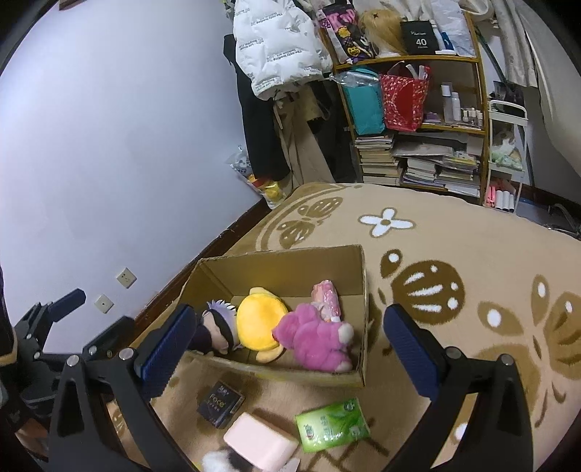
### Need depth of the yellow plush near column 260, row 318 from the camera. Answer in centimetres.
30.0 centimetres

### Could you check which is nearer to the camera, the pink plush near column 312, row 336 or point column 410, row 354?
Point column 410, row 354

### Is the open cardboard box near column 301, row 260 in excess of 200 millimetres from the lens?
Yes

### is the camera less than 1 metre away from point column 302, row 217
Yes

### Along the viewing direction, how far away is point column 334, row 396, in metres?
0.229 metres

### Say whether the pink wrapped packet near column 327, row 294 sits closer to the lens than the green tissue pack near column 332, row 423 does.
No

